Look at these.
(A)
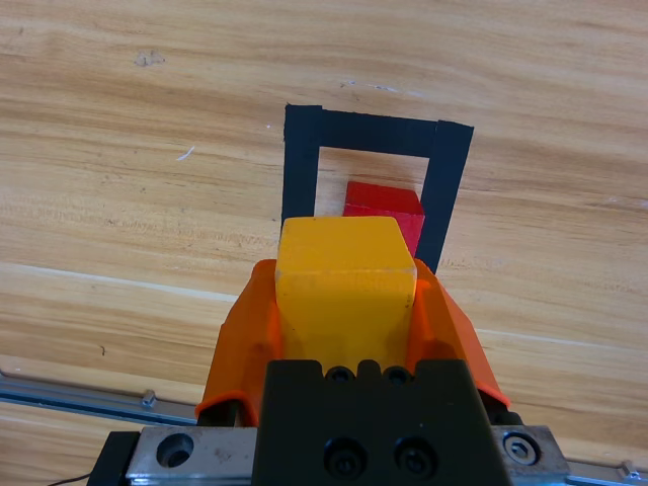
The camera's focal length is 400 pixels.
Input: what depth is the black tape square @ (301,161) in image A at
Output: 23.1 cm
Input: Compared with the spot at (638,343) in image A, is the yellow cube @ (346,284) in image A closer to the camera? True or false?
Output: true
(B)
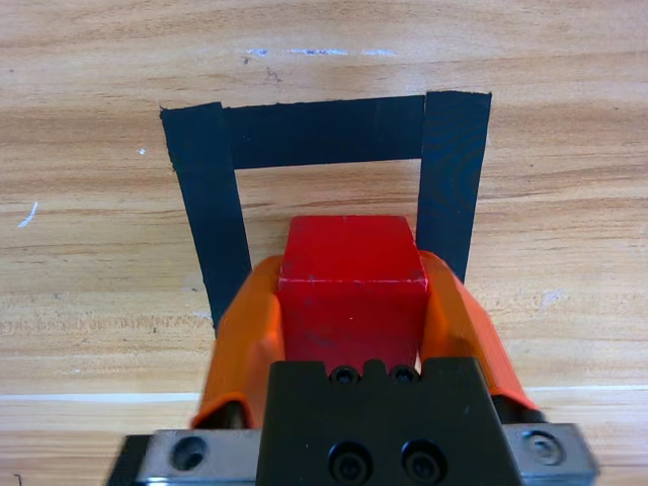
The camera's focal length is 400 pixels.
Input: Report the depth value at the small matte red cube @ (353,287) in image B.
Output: 11.0 cm
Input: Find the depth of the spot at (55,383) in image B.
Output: 19.0 cm
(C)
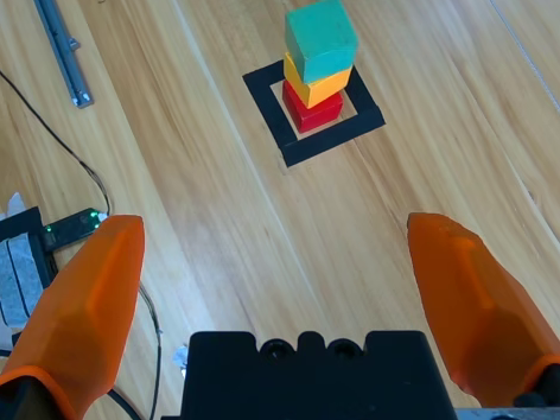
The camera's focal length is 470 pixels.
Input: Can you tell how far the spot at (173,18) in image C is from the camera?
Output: 46.0 cm
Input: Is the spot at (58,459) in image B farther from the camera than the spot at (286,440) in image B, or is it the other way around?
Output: the spot at (58,459) in image B
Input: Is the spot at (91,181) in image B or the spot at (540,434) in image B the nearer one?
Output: the spot at (540,434) in image B
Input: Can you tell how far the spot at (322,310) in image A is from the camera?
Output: 12.0 cm
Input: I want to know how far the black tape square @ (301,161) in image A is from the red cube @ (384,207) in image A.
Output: 6.2 cm
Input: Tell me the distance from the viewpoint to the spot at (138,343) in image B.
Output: 17.5 cm
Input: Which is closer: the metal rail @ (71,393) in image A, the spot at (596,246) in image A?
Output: the spot at (596,246) in image A
